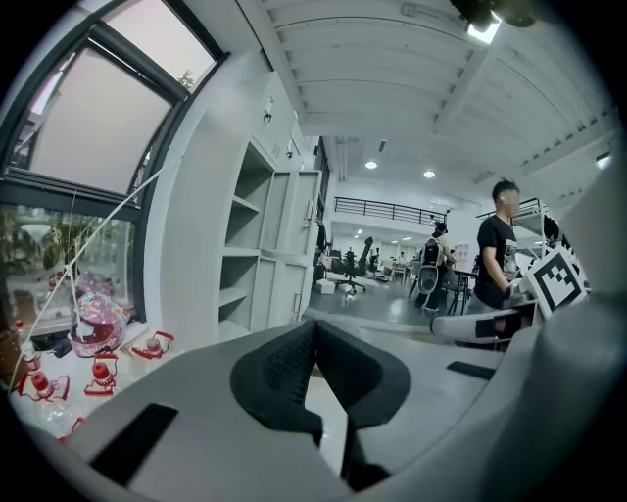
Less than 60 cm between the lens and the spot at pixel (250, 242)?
No.
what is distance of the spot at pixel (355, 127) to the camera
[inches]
It's about 69.7 in away.
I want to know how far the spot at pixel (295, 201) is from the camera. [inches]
Approximately 28.7 in.
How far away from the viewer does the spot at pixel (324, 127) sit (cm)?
Looks like 182.7 cm.
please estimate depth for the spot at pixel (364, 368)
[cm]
6.1 cm or so.
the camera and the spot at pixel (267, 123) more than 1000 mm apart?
No.
